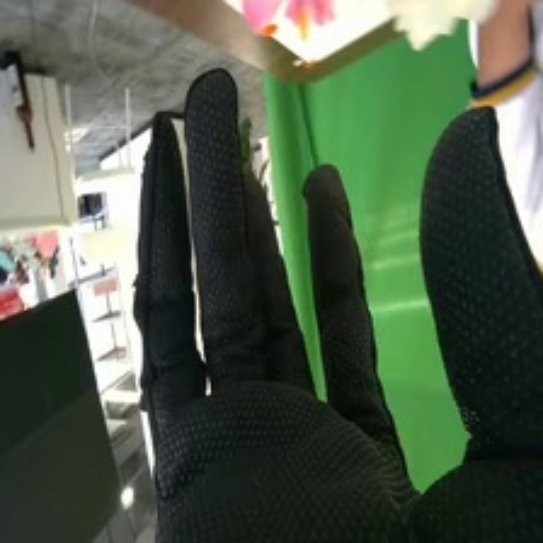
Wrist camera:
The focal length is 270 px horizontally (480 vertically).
(1) What's the camera's distance to point [287, 98]?
A) 123.9 cm
B) 76.3 cm
Solution: A) 123.9 cm
(2) Find the difference in distance from the camera, point [309, 127] versus point [56, 483].
A) 128.9 cm
B) 276.6 cm
C) 60.1 cm
D) 28.0 cm
Solution: C) 60.1 cm
(3) Can you tell how far point [301, 306] is from the camera?
A) 63.2 cm
B) 270.0 cm
C) 130.7 cm
D) 558.0 cm
Solution: C) 130.7 cm
(4) Let me know whether point [389, 350] is farther from the camera than 160 cm.
A) Yes
B) No
Solution: B) No
(5) What's the camera depth reading for point [347, 129]?
A) 58.0 cm
B) 17.7 cm
C) 32.1 cm
D) 105.0 cm
Solution: D) 105.0 cm
